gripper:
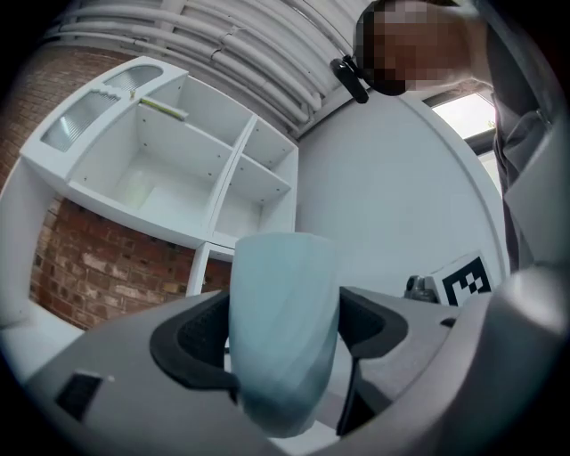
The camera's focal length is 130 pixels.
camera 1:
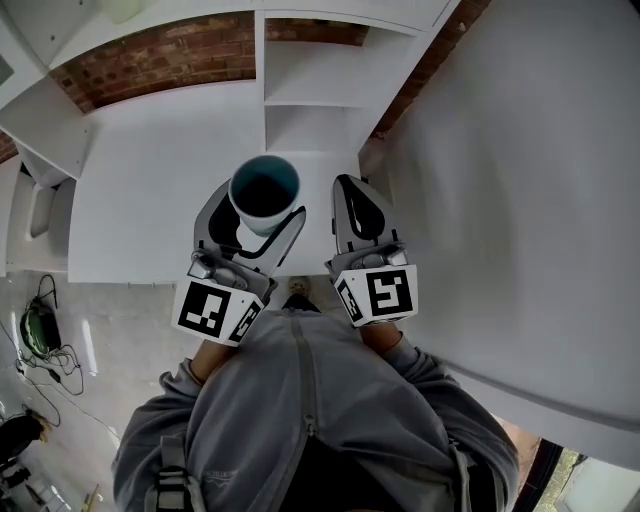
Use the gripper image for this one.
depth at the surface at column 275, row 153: 0.74 m
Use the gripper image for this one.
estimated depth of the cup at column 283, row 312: 0.05 m
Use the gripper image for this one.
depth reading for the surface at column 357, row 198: 0.69 m
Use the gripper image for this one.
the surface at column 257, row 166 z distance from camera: 0.48 m
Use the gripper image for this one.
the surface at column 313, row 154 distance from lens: 1.15 m
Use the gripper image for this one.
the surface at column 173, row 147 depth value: 0.38 m
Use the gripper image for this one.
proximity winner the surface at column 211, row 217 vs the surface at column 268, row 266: the surface at column 268, row 266
